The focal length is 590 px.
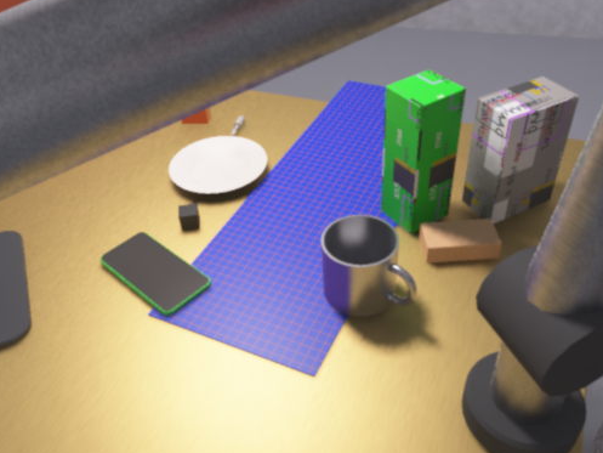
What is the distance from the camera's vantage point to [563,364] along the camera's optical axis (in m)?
0.454

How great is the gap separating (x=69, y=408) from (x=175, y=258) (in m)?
0.231

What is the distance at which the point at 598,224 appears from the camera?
1.332 ft

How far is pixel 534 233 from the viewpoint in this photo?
0.795 meters

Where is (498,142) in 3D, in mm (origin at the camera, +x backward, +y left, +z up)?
(-742, -246, 105)

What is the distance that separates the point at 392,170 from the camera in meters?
0.780

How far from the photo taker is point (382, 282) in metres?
0.671

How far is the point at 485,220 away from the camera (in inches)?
30.73

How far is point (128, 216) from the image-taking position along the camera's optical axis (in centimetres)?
87.3

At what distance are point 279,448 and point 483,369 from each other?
219mm

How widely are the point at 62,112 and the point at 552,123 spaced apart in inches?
26.24

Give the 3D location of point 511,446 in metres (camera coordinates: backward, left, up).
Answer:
(-0.539, -0.192, -0.201)

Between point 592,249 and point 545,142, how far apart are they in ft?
1.253

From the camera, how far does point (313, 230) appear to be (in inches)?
32.39

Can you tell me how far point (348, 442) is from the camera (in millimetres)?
582

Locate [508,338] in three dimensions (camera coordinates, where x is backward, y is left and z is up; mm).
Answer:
(-488, -172, -92)
